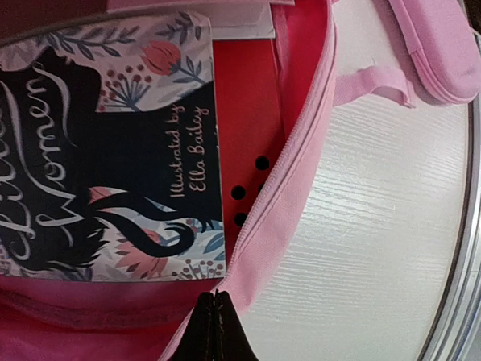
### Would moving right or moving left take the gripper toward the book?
Left

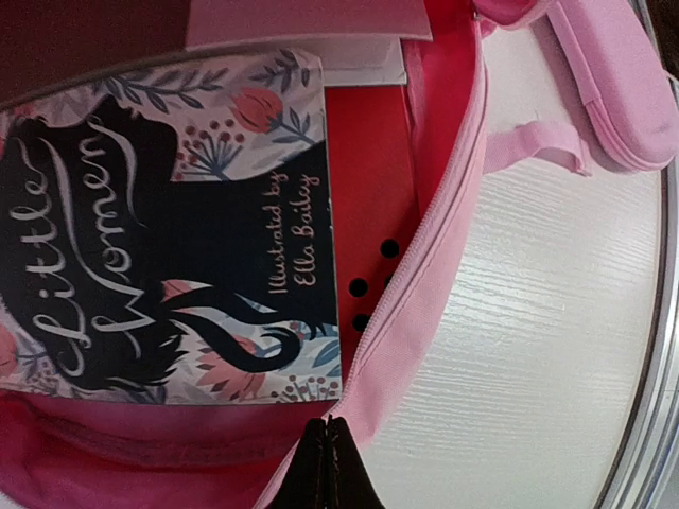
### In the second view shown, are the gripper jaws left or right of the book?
Right

